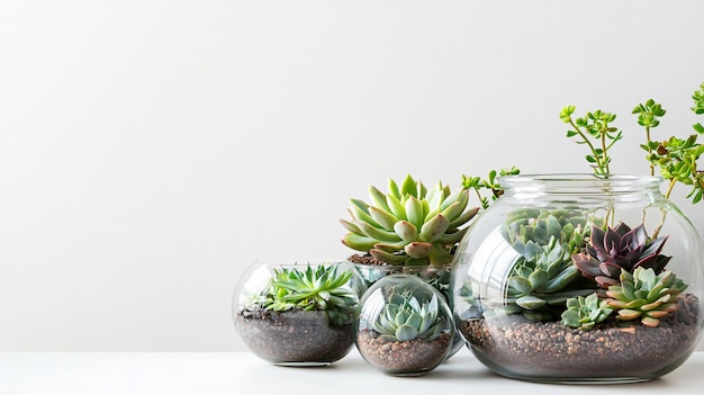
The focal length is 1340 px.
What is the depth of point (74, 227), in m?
1.84
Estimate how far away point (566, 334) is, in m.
1.35
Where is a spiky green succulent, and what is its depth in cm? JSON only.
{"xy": [409, 223], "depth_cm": 149.2}
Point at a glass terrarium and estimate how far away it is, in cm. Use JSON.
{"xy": [296, 312], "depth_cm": 145.1}
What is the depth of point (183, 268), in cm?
183.4
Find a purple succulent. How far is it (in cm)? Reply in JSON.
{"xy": [620, 253], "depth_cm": 135.0}
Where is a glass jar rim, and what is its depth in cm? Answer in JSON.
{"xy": [579, 182], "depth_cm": 140.2}
